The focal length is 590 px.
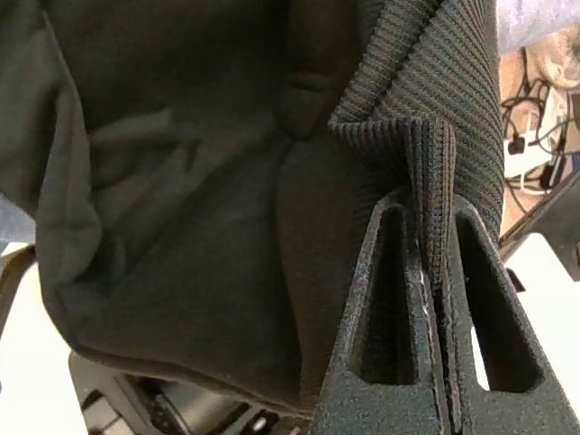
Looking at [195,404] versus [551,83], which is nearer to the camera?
[195,404]

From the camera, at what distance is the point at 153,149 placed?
0.303m

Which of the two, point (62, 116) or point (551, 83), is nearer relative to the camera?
point (62, 116)

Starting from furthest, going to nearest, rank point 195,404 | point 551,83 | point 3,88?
1. point 551,83
2. point 195,404
3. point 3,88

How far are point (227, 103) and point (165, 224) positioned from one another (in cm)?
6.9

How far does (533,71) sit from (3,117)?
4.197 feet

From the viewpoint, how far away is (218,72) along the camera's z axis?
1.001ft

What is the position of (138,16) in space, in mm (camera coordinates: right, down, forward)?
(-68, -92, 278)

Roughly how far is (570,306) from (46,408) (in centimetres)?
48.1

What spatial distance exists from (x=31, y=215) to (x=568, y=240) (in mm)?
417

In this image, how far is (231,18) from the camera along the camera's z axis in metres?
0.298

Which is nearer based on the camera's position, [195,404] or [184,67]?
[184,67]

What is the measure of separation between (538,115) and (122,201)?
122.3 cm

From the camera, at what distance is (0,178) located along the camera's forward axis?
26.2 cm

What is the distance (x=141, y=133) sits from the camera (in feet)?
0.981

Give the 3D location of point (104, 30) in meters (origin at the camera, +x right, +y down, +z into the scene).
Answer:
(-0.081, -0.083, 0.273)

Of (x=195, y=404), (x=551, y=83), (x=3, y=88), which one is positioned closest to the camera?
(x=3, y=88)

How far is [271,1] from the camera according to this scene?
0.992 ft

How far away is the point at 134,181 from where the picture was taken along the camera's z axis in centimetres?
30.1

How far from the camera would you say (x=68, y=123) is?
0.266 meters

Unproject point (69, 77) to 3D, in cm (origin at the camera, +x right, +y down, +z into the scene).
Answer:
(-9.3, -6.0, 26.6)

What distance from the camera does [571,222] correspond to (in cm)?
49.9

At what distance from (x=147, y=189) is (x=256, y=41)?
0.093 meters
